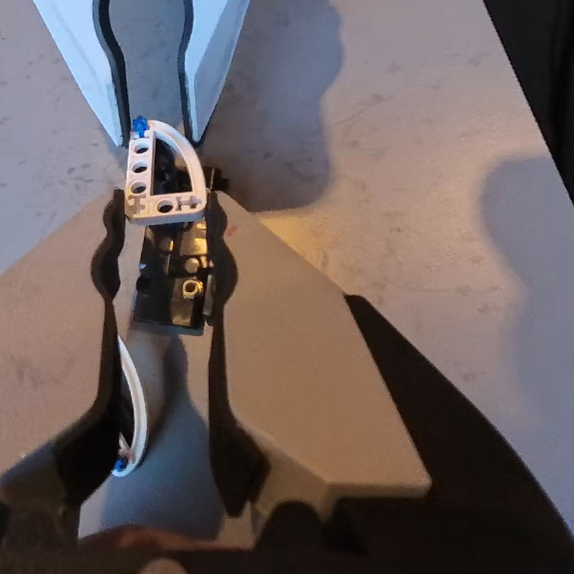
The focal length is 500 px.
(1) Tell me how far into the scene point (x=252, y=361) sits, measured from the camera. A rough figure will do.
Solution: 8 centimeters
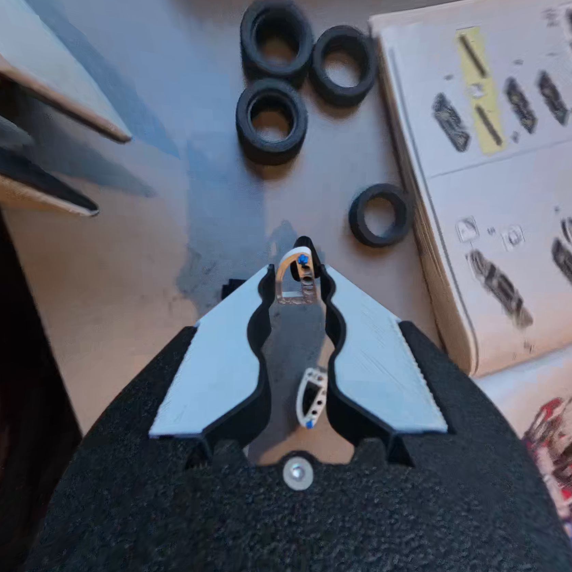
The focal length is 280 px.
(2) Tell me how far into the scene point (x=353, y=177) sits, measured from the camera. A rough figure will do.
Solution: 20 centimeters
